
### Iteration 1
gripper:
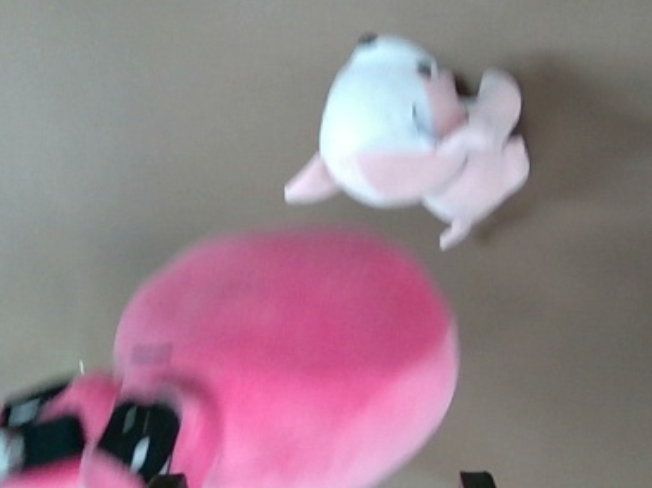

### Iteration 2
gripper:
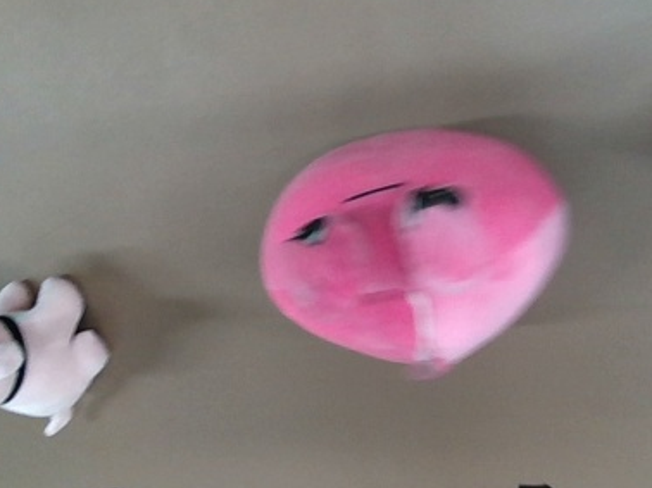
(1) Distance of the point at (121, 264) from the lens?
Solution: around 59.1 centimetres
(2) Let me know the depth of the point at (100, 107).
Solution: around 55.0 centimetres
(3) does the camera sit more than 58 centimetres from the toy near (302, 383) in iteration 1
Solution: no
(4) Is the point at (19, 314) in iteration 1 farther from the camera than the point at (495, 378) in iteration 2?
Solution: yes
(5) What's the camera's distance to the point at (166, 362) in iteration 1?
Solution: around 32.6 centimetres
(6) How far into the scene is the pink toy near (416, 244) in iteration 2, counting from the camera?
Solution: around 31.3 centimetres
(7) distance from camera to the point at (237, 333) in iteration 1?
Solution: around 32.8 centimetres
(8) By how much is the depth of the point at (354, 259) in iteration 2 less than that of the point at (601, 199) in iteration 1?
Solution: 17.6 centimetres
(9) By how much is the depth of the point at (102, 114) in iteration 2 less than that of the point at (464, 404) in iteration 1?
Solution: 11.2 centimetres
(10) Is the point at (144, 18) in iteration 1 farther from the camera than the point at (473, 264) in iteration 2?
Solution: yes
